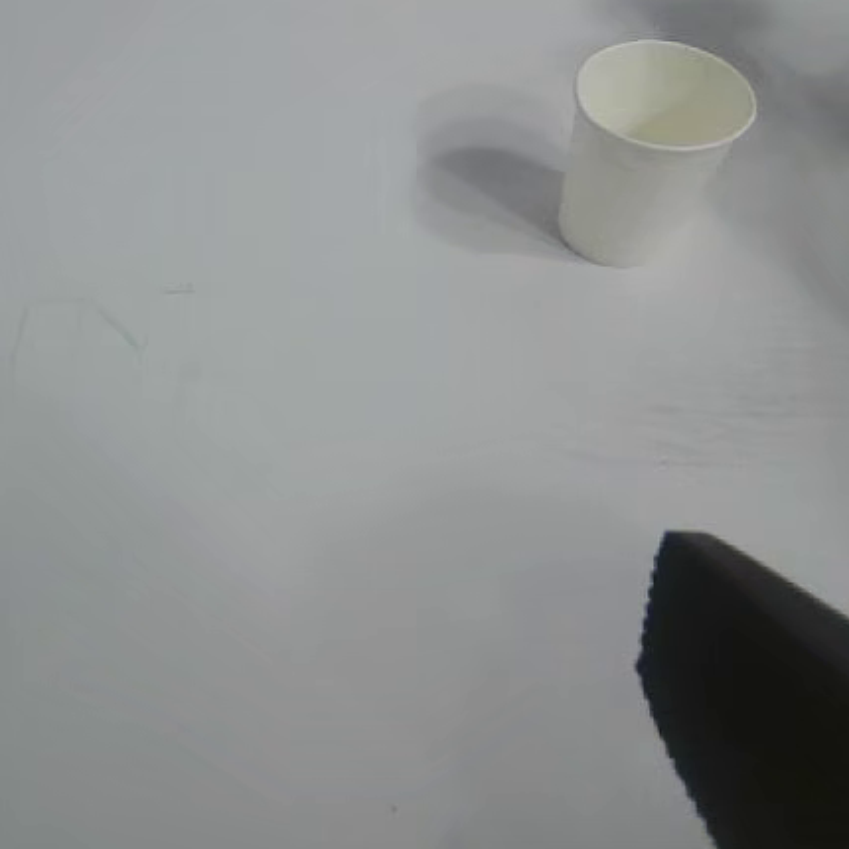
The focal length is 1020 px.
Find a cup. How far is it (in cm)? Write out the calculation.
Position in the image: (654, 147)
Endpoints: (574, 102), (701, 193)
Size in pixels = √((701 − 574)² + (193 − 102)²) = 156 px
Real size ≈ 6.9 cm
Depth = focal length × real size ÷ size in pixels = 1020 × 6.9 ÷ 156 = 45.1 cm
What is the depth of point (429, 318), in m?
0.47
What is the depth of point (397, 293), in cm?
48.1
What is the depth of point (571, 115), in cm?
56.3
